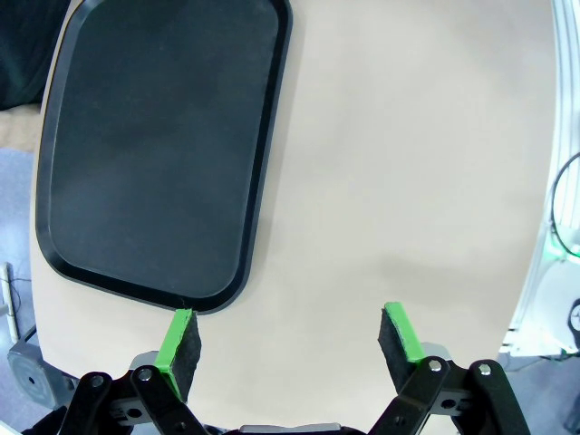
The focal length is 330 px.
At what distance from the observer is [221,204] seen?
0.305 metres

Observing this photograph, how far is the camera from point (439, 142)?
0.288 m

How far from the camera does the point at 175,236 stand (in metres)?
0.312

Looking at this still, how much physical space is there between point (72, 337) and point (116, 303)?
104 mm

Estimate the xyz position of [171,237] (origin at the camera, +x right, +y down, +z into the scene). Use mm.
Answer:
(-117, 14, 312)

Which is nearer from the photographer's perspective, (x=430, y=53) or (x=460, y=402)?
(x=460, y=402)

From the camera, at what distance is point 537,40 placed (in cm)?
26.0

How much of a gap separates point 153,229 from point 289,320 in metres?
0.165

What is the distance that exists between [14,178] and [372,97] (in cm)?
173.9

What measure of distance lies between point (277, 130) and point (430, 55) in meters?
0.172

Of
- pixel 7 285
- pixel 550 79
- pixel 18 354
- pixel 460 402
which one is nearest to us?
pixel 460 402

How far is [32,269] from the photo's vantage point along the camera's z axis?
332 mm

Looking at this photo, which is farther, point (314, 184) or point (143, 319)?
point (143, 319)

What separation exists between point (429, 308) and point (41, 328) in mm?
494

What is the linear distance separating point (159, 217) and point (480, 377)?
0.988ft

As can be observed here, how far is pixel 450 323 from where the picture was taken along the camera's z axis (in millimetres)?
317

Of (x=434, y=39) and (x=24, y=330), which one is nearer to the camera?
(x=434, y=39)

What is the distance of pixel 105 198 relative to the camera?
1.017ft

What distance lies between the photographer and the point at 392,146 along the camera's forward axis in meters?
0.292

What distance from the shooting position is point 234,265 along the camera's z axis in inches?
12.34

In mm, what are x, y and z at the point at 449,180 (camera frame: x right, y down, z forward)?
(156, -42, 294)

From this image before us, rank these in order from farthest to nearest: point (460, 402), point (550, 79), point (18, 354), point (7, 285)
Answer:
point (7, 285)
point (18, 354)
point (550, 79)
point (460, 402)

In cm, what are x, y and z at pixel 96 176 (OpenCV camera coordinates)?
(-20.6, -5.0, 30.7)
